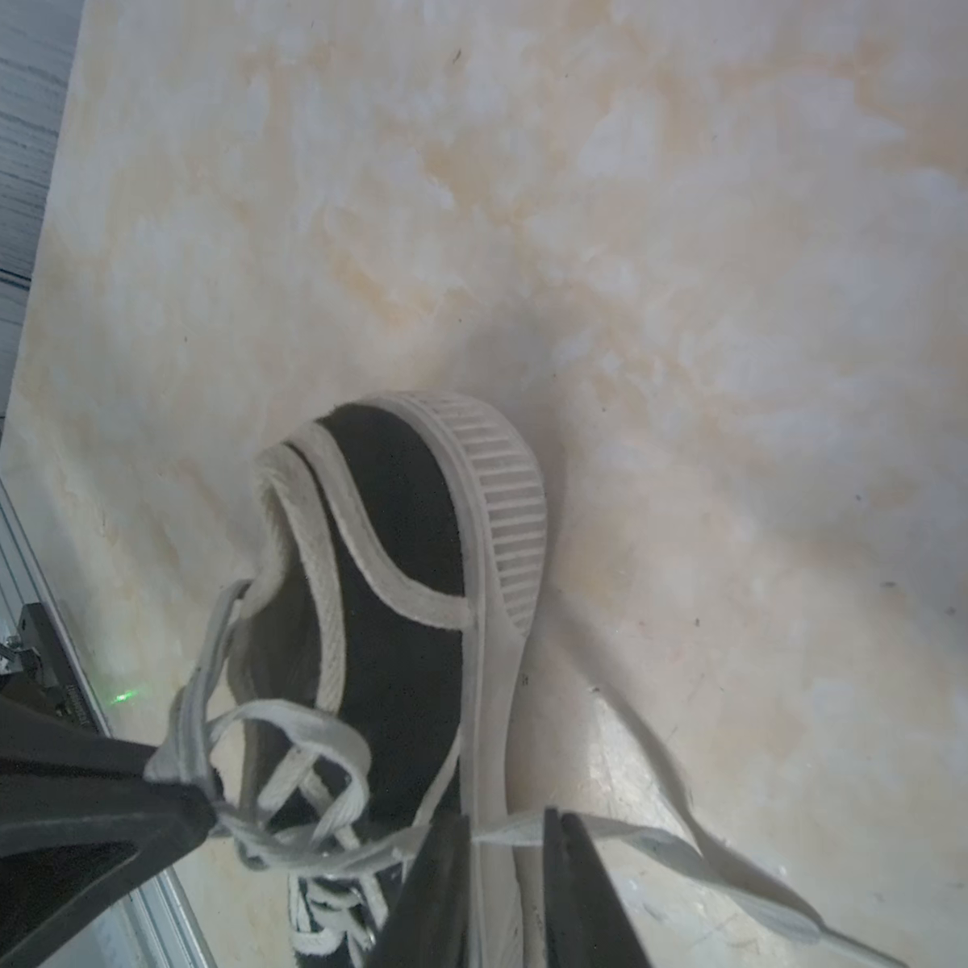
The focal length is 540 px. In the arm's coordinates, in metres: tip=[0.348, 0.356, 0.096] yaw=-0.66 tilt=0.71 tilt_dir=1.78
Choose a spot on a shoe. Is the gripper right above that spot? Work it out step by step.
Shoe: at (369, 647)
Going straight down, the gripper lands at: (659, 690)
Gap right in the picture ≈ -0.047 m
Gap up in the picture ≈ 0.020 m
Picture right, in the arm's axes = (cos(yaw), sin(yaw)) = (cos(-0.66), sin(-0.66)) = (0.790, -0.613)
Picture up, in the arm's axes = (-sin(yaw), cos(yaw)) = (0.613, 0.790)
Move = gap right × picture right + gap up × picture up = -0.047 × (0.790, -0.613) + 0.020 × (0.613, 0.790) = (-0.025, 0.045) m
Target = tip + move = (0.348, 0.356) + (-0.025, 0.045) = (0.323, 0.401) m
Length of the move = √((-0.025)² + 0.045²) = 0.051 m
Lined up (within 0.02 m)? 0.051 ≥ 0.02, so no
